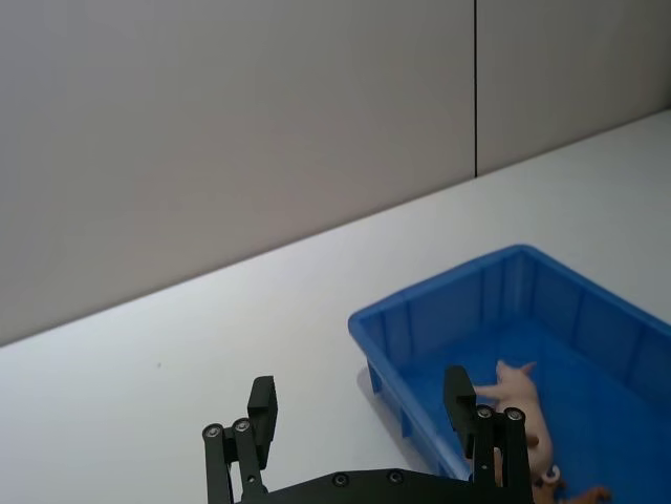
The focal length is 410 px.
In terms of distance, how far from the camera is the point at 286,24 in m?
0.45

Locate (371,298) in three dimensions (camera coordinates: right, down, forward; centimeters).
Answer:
(3.6, 5.6, 43.5)

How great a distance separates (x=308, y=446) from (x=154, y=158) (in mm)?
331

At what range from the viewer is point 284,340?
0.40 metres

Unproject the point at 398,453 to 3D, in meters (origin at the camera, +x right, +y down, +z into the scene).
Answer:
(0.044, 0.147, 0.292)

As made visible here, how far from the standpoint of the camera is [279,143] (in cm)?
49.6

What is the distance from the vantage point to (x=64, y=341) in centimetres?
43.9

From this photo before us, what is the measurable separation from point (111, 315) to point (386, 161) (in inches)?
15.45

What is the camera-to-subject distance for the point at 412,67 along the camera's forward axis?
1.736 feet

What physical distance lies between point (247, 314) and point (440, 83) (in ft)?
1.28

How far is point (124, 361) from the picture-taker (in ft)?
1.31

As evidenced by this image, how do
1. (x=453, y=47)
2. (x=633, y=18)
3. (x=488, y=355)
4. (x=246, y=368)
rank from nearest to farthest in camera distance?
1. (x=488, y=355)
2. (x=246, y=368)
3. (x=453, y=47)
4. (x=633, y=18)

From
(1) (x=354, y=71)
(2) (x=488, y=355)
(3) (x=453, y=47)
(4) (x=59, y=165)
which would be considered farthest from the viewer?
(3) (x=453, y=47)

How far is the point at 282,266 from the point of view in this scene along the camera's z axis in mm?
506

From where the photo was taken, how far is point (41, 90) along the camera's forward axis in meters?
0.38

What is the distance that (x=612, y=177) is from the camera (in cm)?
58.0

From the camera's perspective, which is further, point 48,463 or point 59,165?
point 59,165

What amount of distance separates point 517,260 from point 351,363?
0.548 feet

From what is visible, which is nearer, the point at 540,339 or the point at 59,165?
the point at 540,339

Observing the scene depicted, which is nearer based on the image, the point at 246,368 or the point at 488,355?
the point at 488,355

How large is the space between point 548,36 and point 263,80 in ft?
1.39

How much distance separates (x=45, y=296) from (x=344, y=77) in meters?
0.42

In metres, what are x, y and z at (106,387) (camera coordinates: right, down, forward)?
(-0.212, 0.130, 0.376)
